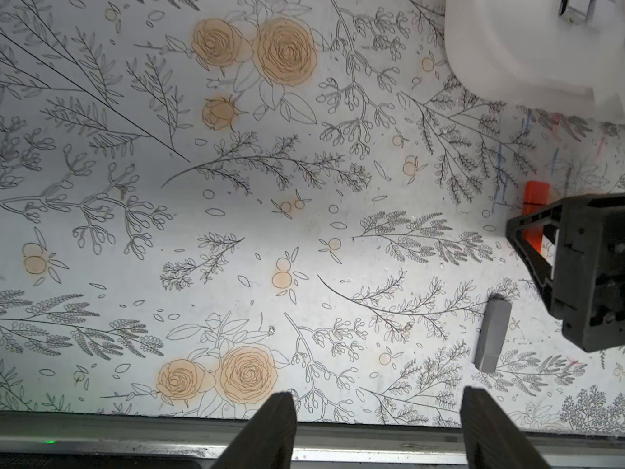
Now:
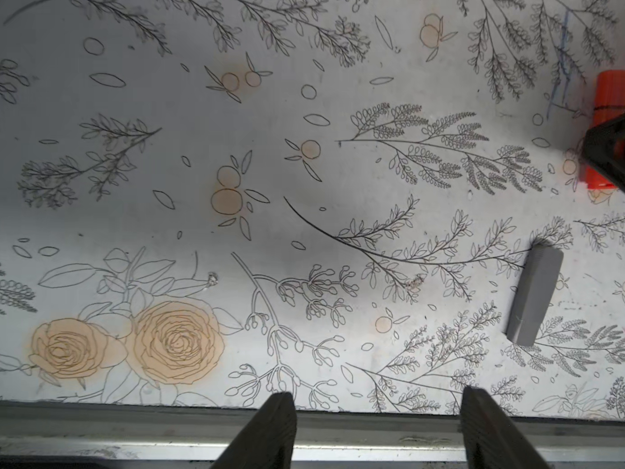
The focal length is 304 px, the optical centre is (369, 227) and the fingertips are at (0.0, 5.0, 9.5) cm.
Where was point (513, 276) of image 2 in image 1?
[477, 321]
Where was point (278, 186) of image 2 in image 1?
[314, 268]
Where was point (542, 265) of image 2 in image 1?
[495, 312]
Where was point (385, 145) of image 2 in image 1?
[382, 237]
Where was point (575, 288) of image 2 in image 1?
[524, 328]
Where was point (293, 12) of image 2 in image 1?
[324, 163]
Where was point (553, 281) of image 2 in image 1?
[506, 323]
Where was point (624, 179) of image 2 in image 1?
[525, 258]
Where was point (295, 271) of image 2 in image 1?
[324, 323]
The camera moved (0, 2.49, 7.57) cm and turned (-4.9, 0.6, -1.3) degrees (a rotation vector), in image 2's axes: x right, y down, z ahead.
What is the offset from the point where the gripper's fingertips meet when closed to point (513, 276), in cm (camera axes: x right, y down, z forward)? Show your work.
Match in image 1: (477, 321)
Lens distortion: small
Without the rotation = (477, 321) rotated by (4.9, -0.6, 1.3) degrees = (469, 295)
Disparity in x = 469 - 513 = -44 px
Pixels from centre = 469 - 369 = 100 px
Depth = (focal length · move right - pixels from centre · move ahead) / disparity = (304 · 0 - 100 · 7.57) / (-44) = (0 - 757) / (-44) = -757 / (-44) = 17.2 cm
Right of the camera ≈ 8.2 cm
Down from the camera ≈ 2.6 cm
From the fingertips = (right, down, depth) - fingertips = (8.2, 2.6, 17.2) - (0.0, 5.0, 9.5) = (8.2, -2.4, 7.7) cm
Would closing now pinch that exact spot? no
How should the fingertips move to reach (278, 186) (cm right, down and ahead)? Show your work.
Match in image 1: (314, 268)
Lens distortion: small, but non-square pixels can throw off triangulation
Estimated depth ≈ 13.7 cm
Right of the camera = (x - centre x) · depth / focal length = (278 - 369) · 13.7 / 304 = -4.1 cm
Down from the camera = (y - centre y) · depth / focal length = (186 - 227) · 13.7 / 304 = -1.8 cm
From the fingertips = (right, down, depth) - fingertips = (-4.1, -1.8, 13.7) - (0.0, 5.0, 9.5) = (-4.1, -6.8, 4.2) cm
Would closing now pinch that exact spot? no
